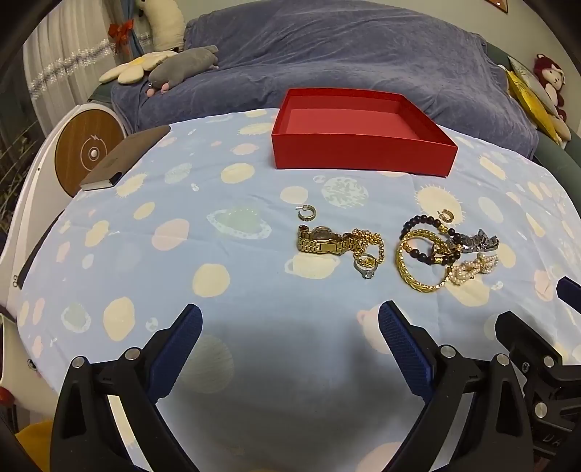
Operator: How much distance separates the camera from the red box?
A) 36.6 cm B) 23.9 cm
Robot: B
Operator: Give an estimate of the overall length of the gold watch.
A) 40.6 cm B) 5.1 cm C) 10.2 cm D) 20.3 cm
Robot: B
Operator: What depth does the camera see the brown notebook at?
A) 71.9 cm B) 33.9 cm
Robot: B
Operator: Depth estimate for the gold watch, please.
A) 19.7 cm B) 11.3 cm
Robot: A
